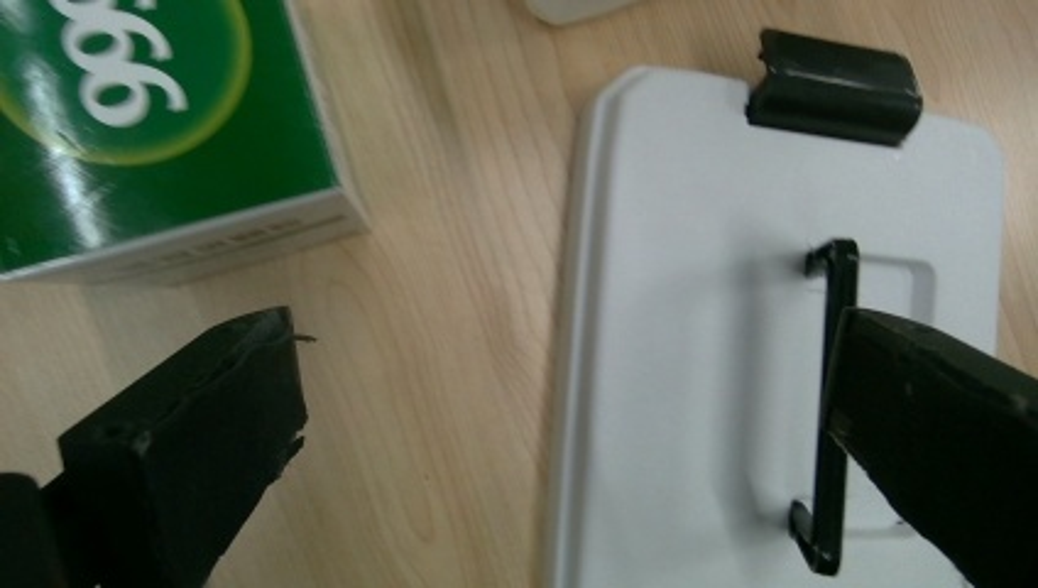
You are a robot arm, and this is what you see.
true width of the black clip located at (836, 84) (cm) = 3.4
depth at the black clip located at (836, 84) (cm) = 19.1
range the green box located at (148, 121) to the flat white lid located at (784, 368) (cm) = 21.2
